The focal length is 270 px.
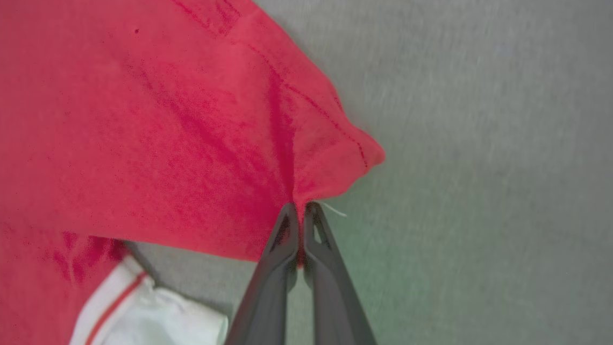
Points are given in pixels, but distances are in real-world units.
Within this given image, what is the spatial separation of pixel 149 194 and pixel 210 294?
0.075 meters

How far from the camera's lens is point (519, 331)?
179 mm

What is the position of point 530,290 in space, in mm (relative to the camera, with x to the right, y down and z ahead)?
(150, 79, 179)

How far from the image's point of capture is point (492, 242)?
0.589ft

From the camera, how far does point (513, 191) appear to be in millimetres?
181

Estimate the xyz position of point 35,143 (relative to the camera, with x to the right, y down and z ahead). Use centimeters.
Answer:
(-18.1, -1.9, 16.0)

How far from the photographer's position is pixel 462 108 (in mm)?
180

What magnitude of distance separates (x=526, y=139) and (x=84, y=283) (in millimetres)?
315

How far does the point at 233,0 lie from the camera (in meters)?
0.165

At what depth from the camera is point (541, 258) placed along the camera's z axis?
18.0 cm

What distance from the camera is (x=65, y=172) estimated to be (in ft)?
0.529

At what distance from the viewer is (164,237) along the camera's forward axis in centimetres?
16.0

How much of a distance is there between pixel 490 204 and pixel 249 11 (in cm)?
20.4

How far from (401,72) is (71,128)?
0.225 meters

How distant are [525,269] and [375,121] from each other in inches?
5.55

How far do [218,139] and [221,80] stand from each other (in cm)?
3.7

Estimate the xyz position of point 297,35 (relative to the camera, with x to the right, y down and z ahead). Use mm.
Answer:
(-6, -94, 176)

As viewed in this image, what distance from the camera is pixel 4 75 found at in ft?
0.524
